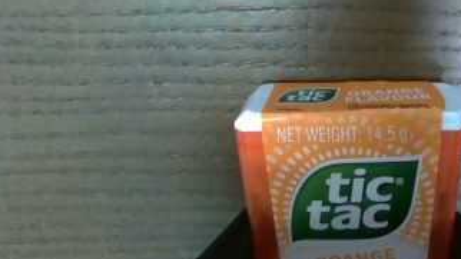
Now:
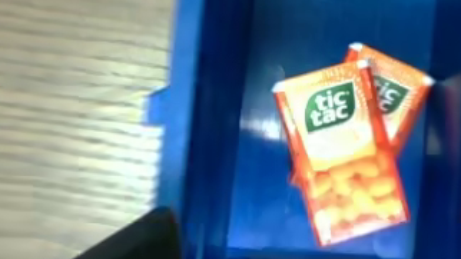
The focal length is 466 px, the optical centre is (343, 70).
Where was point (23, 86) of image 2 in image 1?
out of view
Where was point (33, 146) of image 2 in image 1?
out of view
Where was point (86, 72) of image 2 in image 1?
out of view
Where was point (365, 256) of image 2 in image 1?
out of view
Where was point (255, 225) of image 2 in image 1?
out of view
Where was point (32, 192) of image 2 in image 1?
out of view
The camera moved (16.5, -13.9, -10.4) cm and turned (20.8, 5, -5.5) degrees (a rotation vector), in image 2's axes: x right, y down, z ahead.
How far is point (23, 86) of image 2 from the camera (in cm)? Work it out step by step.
In image 1: out of view, so can't triangulate
Estimated depth ≈ 20.1 cm
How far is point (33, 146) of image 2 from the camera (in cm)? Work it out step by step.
In image 1: out of view, so can't triangulate
Estimated depth ≈ 19.9 cm
